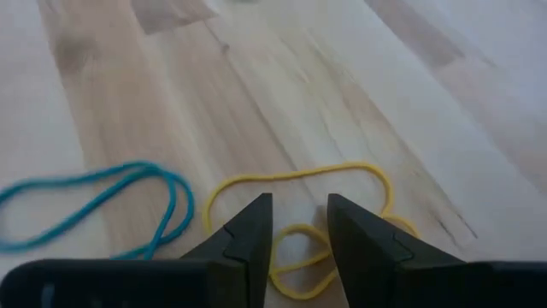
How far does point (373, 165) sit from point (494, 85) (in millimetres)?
100

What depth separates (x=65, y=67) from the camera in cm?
13.1

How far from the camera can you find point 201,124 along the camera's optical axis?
0.127m

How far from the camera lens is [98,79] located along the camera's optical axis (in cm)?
13.1

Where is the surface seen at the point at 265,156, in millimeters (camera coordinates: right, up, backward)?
(-4, 0, -124)

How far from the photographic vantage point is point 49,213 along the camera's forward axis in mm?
103

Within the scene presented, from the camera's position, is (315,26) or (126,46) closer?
(126,46)

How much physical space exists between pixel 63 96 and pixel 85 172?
0.041 metres

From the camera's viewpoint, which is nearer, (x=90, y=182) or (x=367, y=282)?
(x=367, y=282)

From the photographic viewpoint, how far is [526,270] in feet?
0.117

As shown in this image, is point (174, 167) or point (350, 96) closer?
point (174, 167)

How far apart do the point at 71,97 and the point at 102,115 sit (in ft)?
0.058

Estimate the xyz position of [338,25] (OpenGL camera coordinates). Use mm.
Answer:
(38, 79, -167)

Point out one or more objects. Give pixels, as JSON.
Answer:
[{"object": "yellow band", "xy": [299, 222]}]

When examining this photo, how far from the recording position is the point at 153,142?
0.120 meters

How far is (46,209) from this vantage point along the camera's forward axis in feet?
0.339

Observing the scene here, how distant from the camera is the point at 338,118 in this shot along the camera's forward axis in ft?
0.450

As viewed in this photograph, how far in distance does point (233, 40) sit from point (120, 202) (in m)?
0.100
